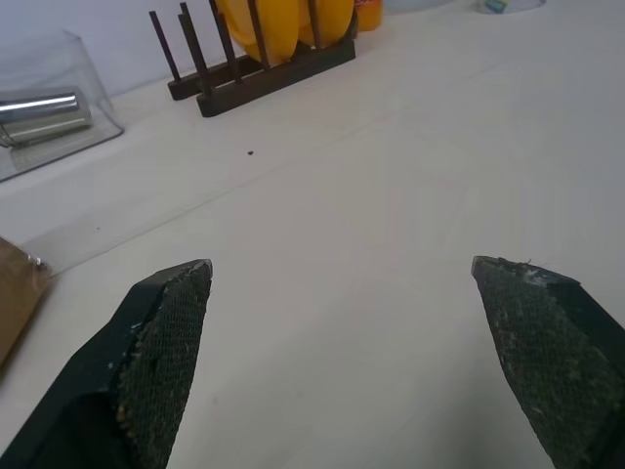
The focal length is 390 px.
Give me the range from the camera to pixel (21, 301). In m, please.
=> 0.200
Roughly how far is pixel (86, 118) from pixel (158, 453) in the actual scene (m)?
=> 0.466
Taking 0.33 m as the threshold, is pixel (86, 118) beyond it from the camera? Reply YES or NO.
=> YES
